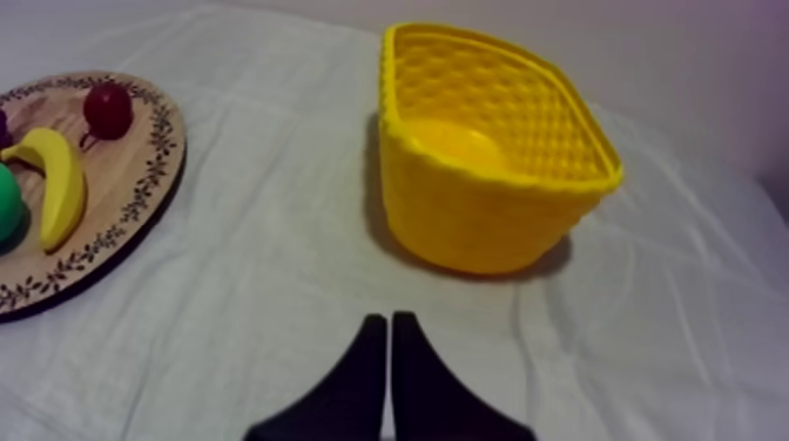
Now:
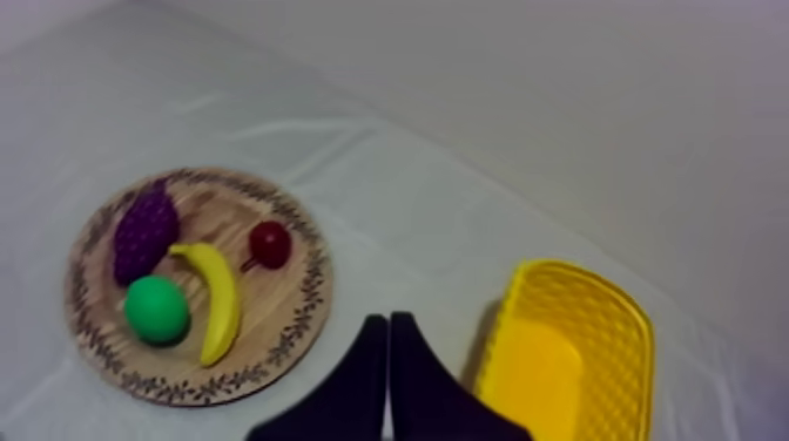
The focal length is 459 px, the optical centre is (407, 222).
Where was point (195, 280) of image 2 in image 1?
[33, 176]
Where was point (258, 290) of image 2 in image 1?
[104, 161]
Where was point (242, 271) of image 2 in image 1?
[83, 150]
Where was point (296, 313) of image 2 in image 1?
[148, 165]
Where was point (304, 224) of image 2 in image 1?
[144, 91]
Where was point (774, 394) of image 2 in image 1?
[713, 164]
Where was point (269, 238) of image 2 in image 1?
[106, 98]
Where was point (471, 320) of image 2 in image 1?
[355, 131]
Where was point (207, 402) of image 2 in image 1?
[57, 290]
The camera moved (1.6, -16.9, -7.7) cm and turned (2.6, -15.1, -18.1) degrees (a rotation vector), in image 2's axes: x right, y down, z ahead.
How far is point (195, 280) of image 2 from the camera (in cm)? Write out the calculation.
In image 1: (33, 176)
Lens distortion: too large to triangulate
Depth: about 44.0 cm
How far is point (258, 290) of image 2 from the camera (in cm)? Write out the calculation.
In image 1: (104, 161)
Lens distortion: too large to triangulate
Depth: about 45.2 cm
